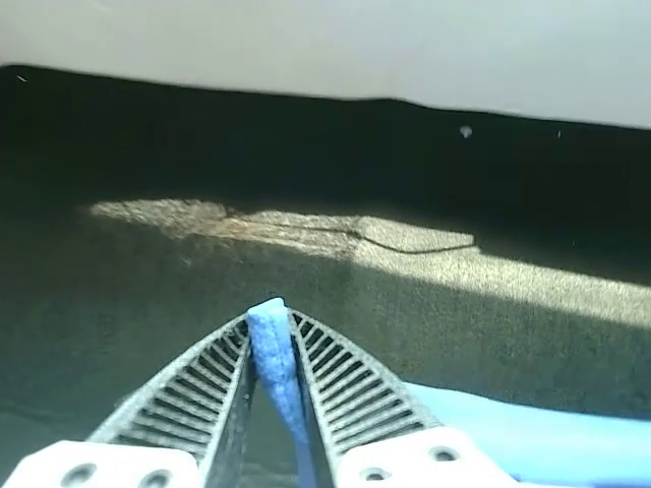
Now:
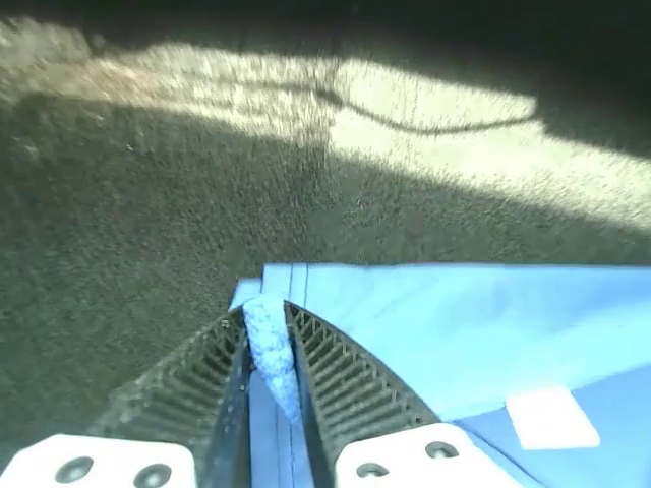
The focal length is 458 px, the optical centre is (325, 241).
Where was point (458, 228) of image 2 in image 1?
[430, 305]
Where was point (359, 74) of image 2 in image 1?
[371, 223]
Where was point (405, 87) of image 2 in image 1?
[397, 230]
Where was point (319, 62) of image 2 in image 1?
[348, 217]
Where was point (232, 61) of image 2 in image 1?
[301, 218]
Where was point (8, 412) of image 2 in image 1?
hidden
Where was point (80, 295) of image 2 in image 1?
hidden
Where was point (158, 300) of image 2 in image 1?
hidden
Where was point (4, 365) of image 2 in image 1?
hidden
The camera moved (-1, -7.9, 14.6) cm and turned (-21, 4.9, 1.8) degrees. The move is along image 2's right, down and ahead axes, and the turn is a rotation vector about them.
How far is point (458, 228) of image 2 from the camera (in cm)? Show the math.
Match in image 1: (430, 305)
Lens distortion: small
Without the rotation = (430, 305) rotated by (21, -4.9, -1.8) degrees = (390, 132)
Parallax in y = 132 - 228 = -96 px
Pixels from centre = 132 - 241 = -109 px
Depth = (focal length · move down - pixels from centre · move ahead) / parallax = (458 · (-7.9) - (-109) · 14.6) / (-96) = (-3618.2 - (-1591.4)) / (-96) = -2026.8 / (-96) = 21.1 cm
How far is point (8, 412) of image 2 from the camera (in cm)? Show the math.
Match in image 1: hidden, so can't triangulate
Estimated depth ≈ 22.6 cm
